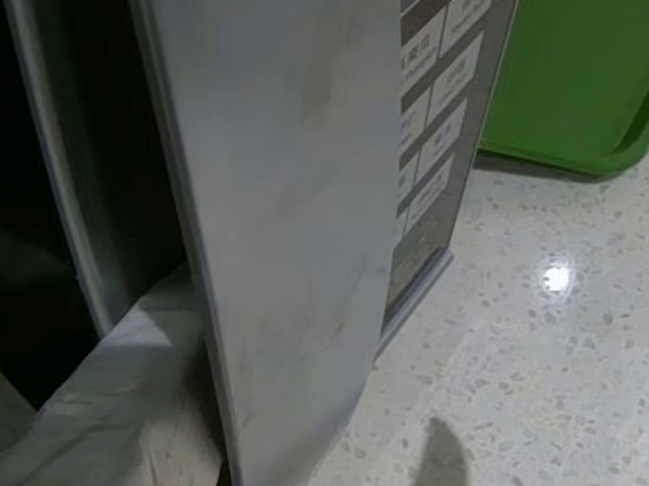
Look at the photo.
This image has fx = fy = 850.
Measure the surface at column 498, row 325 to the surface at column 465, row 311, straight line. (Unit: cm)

1.3 centimetres

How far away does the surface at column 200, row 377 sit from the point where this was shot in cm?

10.6 centimetres

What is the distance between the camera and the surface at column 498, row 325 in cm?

30.0 centimetres

